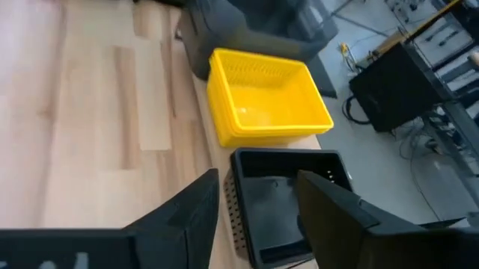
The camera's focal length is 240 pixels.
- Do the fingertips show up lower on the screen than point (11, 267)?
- no
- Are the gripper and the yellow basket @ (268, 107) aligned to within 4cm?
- no
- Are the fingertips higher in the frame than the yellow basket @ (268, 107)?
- no
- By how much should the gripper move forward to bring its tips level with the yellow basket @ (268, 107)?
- approximately 29.6cm
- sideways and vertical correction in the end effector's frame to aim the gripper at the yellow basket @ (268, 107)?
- right by 3.8cm and down by 4.3cm
